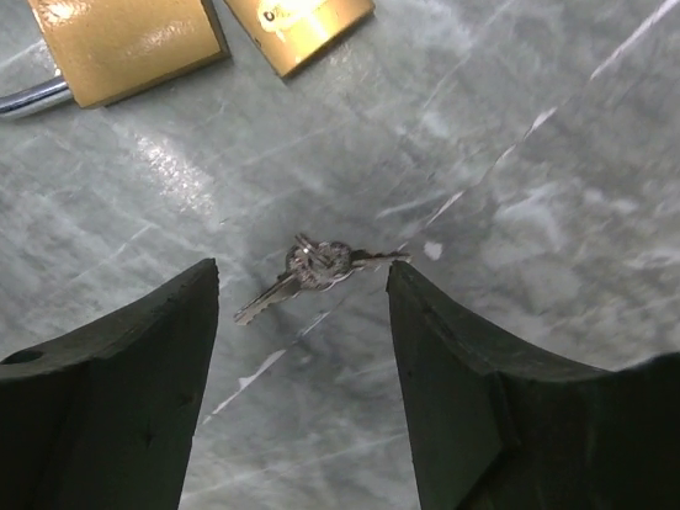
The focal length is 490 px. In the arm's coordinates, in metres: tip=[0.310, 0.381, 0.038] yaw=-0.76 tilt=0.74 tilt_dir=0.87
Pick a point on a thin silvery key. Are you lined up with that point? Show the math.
Thin silvery key: pixel (317, 266)
Spot straight below the gripper: (308, 255)
Gap right in the picture ~ 0.003 m
Gap up in the picture ~ -0.004 m
Picture right, in the arm's axes = (cos(yaw), sin(yaw)) = (cos(-0.76), sin(-0.76)) = (0.725, -0.689)
Picture up, in the arm's axes = (-sin(yaw), cos(yaw)) = (0.689, 0.725)
Move = gap right * picture right + gap up * picture up = 0.003 * (0.725, -0.689) + (-0.004) * (0.689, 0.725) = (-0.001, -0.005) m
Target = tip + move = (0.310, 0.381) + (-0.001, -0.005) = (0.309, 0.376) m
Length of the move = sqrt((-0.001)**2 + (-0.005)**2) = 0.005 m
Lined up (within 0.02 m)? 0.005 < 0.02, so yes
